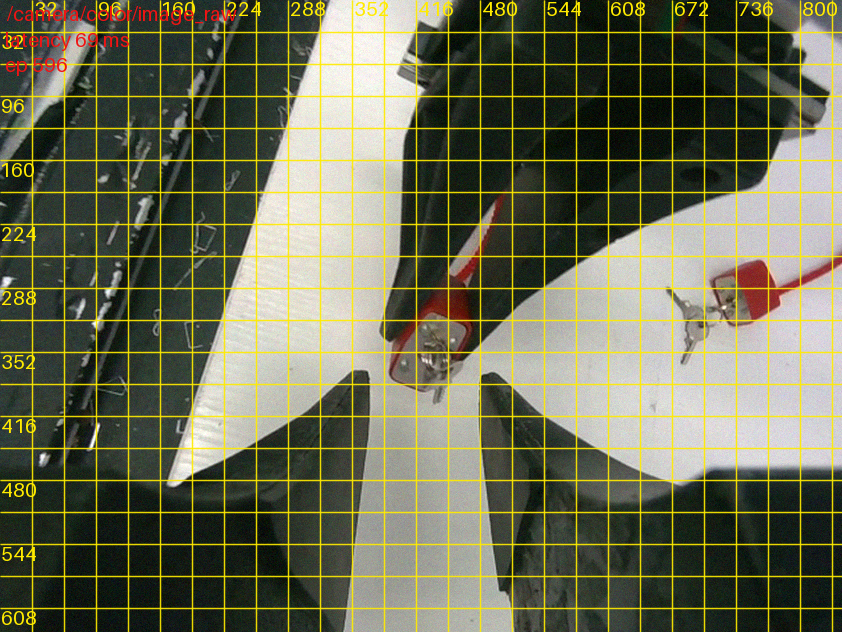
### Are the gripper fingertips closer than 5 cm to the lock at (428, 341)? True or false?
True

